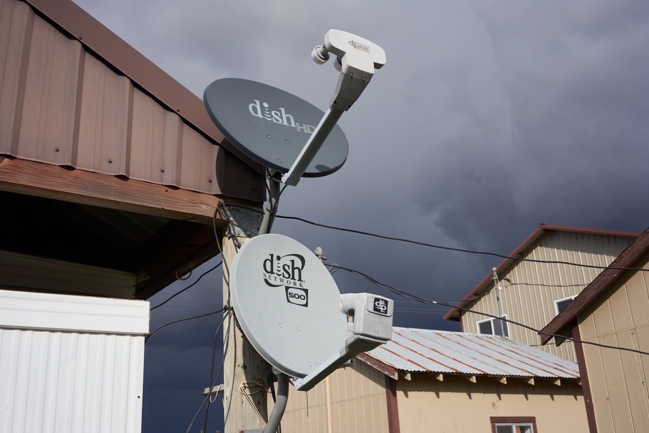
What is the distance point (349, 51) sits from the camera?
12.9 ft

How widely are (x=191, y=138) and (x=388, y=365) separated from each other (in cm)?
660

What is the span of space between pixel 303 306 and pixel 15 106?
8.80ft

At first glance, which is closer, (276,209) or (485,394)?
(276,209)

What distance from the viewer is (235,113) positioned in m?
5.24

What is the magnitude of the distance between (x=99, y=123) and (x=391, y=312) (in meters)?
3.04

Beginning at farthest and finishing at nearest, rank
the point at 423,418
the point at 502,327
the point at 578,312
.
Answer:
the point at 502,327, the point at 423,418, the point at 578,312

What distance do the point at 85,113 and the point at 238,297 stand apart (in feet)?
6.75

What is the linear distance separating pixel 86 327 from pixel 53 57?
2206 millimetres

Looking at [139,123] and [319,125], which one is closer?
[319,125]

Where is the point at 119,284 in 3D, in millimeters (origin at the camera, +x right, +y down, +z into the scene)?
(-2646, 875, 7879)

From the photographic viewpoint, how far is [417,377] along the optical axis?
1120cm

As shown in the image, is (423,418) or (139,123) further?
(423,418)

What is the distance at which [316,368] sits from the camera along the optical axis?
4395 millimetres

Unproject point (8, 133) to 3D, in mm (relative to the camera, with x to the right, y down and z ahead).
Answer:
(-2368, -619, 4586)

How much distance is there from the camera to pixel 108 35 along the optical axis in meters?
5.30

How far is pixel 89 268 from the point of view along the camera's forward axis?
307 inches

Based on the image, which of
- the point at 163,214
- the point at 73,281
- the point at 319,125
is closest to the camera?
the point at 319,125

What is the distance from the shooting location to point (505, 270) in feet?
66.1

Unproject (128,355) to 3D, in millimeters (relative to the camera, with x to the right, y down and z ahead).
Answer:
(-1505, 1065, 4691)

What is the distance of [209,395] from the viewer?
4.88 metres

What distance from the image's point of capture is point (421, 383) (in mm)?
11234

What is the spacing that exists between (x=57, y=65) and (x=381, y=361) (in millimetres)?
7668
